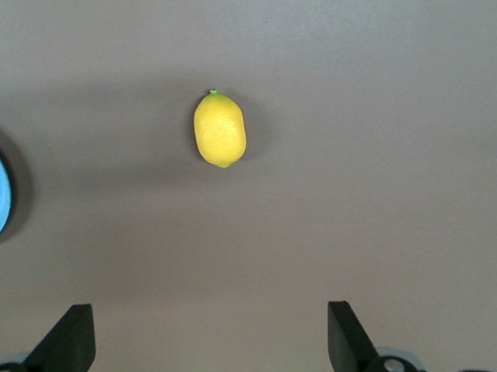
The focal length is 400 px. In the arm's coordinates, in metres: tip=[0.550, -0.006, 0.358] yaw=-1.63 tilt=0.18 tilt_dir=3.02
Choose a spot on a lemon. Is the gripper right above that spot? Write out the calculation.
Lemon: pixel (220, 136)
Going straight down, the gripper lands at: (228, 137)
Error right in the image: about -0.009 m
Error up in the image: about 0.001 m
Image right, in the arm's axes = (cos(yaw), sin(yaw)) = (cos(-1.63), sin(-1.63)) = (-0.059, -0.998)
Image up, in the arm's axes = (-sin(yaw), cos(yaw)) = (0.998, -0.059)
Move = error right * image right + error up * image up = -0.009 * (-0.059, -0.998) + 0.001 * (0.998, -0.059) = (0.002, 0.009) m
Target = tip + move = (0.550, -0.006) + (0.002, 0.009) = (0.552, 0.003) m
Length of the move = sqrt(0.002^2 + 0.009^2) = 0.009 m
Lined up (within 0.02 m)? 0.009 < 0.02, so yes
